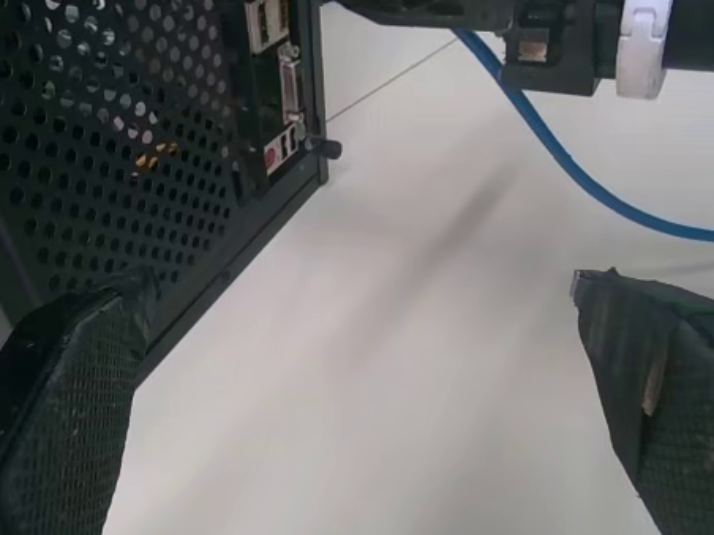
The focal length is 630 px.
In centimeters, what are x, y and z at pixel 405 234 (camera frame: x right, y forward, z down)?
(2.2, 29.9, -1.6)

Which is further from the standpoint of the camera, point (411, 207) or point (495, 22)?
point (411, 207)

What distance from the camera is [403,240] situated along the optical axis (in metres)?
0.296

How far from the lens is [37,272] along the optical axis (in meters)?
0.174

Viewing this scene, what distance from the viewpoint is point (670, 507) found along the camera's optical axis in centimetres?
7.8

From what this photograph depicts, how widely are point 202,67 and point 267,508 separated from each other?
0.152 m

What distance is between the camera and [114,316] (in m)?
0.083

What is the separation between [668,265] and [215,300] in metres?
0.194

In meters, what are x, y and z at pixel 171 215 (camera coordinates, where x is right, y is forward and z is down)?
(-0.068, 0.225, -0.019)

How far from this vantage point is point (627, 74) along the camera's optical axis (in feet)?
0.521

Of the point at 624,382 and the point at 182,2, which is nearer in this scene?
the point at 624,382

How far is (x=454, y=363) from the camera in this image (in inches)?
9.50

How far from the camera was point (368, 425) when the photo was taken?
0.729 feet

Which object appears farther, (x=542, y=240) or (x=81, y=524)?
(x=542, y=240)

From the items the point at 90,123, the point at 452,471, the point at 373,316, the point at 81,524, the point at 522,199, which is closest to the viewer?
the point at 81,524

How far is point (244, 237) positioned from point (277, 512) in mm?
122

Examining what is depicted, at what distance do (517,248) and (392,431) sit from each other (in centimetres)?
11.1

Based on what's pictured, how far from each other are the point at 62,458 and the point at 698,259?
10.80 inches

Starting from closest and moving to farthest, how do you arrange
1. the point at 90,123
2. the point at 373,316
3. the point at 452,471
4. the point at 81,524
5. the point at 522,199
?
the point at 81,524 → the point at 90,123 → the point at 452,471 → the point at 373,316 → the point at 522,199

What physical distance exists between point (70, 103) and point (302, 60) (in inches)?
5.10

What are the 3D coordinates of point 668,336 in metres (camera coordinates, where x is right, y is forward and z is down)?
(0.038, 0.079, 0.008)

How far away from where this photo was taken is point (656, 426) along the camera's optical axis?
3.18 inches

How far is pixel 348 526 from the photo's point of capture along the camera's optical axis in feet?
0.638
